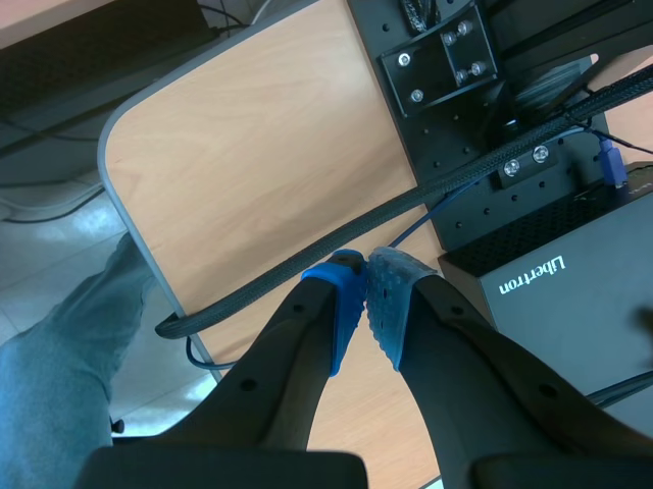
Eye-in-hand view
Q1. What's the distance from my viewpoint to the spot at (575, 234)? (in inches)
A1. Approximately 12.5 in

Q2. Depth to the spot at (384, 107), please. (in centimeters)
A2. Approximately 34.7 cm

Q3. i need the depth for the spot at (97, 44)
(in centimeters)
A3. Approximately 44.1 cm

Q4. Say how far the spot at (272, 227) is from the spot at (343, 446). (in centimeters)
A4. Approximately 24.1 cm

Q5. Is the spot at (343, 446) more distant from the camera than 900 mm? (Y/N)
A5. N

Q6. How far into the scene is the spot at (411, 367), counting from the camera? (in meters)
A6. Approximately 0.106 m

